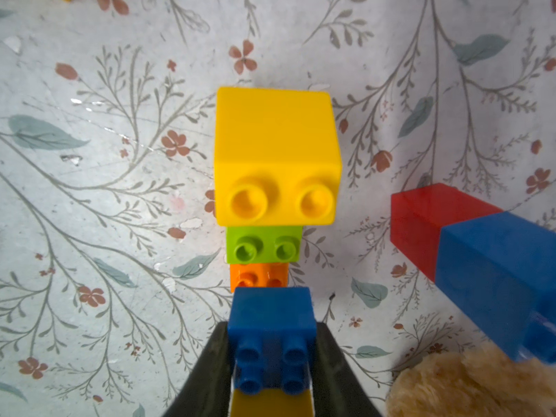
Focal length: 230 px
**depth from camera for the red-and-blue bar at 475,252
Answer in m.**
0.093

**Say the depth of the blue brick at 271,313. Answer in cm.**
8.7

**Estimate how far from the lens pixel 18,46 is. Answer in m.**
0.091

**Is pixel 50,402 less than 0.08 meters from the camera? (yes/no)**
No.

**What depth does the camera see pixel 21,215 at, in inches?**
4.6

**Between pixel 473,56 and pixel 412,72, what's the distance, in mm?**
33

